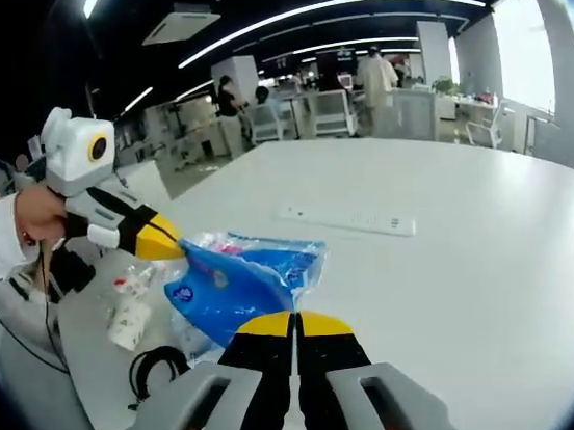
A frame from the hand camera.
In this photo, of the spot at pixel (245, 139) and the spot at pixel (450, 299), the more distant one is the spot at pixel (245, 139).
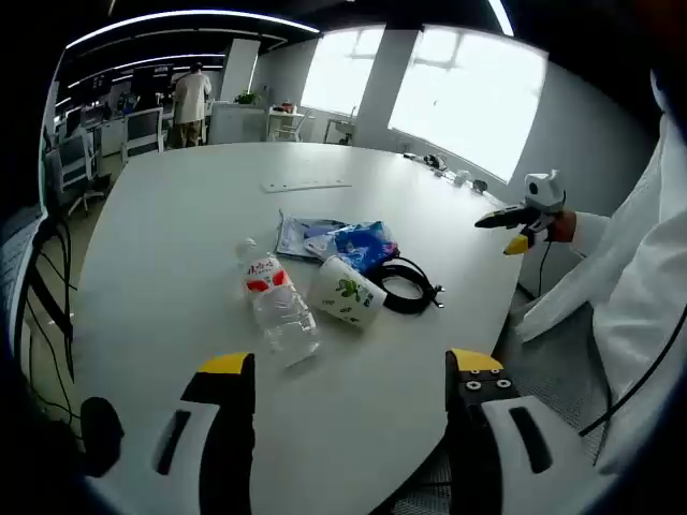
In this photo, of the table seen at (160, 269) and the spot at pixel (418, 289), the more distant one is the spot at pixel (418, 289).
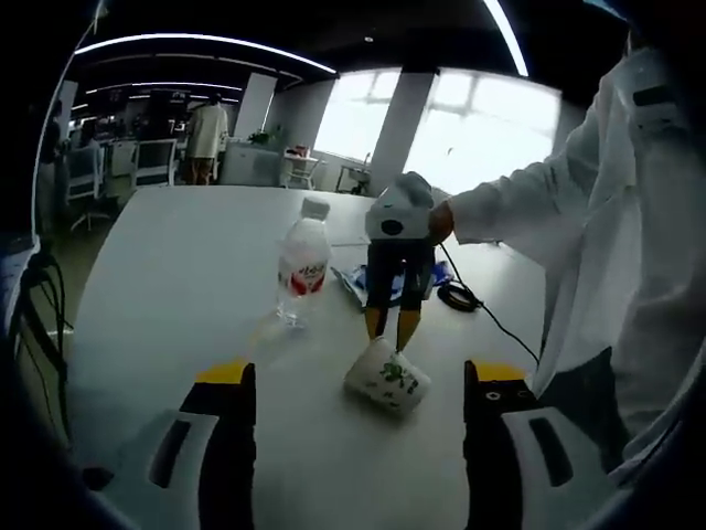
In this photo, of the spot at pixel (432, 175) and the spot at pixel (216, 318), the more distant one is the spot at pixel (432, 175).
